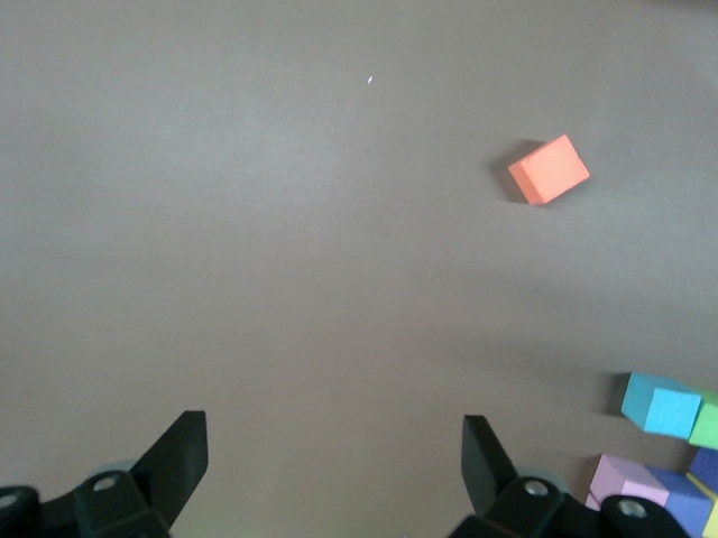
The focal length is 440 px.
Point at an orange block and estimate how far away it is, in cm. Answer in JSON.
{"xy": [554, 168], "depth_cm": 52.9}
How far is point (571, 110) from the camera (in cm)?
57.4
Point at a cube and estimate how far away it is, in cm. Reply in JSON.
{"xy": [619, 475], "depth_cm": 59.2}
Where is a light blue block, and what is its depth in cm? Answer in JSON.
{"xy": [662, 406], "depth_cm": 56.1}
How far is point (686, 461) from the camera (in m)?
0.631
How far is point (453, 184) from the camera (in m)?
0.598
